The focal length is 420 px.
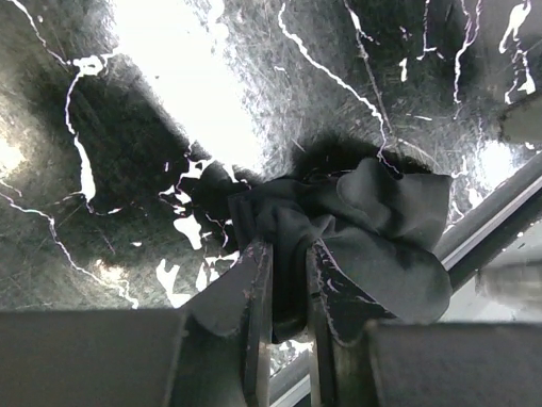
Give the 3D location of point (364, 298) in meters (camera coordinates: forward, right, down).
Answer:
(0.088, 0.020, 0.020)

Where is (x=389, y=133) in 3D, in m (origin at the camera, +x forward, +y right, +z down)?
(0.165, 0.048, -0.028)

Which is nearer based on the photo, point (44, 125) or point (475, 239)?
point (44, 125)

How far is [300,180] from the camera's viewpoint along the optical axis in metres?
0.156

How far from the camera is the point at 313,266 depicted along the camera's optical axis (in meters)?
0.114

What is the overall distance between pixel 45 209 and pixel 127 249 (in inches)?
1.08

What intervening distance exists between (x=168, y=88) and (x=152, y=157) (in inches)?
0.84

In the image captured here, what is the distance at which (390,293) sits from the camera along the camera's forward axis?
15.5cm

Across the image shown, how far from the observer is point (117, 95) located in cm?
11.9

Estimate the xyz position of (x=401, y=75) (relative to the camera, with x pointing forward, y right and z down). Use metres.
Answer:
(0.155, 0.051, -0.050)

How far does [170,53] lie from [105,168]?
3.9 centimetres

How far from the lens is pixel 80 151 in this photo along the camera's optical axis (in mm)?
121

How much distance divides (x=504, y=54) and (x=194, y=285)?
16.2 cm

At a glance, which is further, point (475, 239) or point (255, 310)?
point (475, 239)

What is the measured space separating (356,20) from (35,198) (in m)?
0.115

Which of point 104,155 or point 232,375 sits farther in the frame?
point 104,155

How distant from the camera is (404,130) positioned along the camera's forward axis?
0.548ft

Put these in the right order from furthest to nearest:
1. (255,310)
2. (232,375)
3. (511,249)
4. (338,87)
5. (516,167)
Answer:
(511,249) > (516,167) > (338,87) > (255,310) > (232,375)

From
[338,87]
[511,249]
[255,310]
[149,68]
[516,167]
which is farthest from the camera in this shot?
[511,249]

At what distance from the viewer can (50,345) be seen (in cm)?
3.5

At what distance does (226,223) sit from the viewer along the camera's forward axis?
0.150 meters

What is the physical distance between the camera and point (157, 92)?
4.83 inches

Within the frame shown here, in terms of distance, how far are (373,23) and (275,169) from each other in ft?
0.203
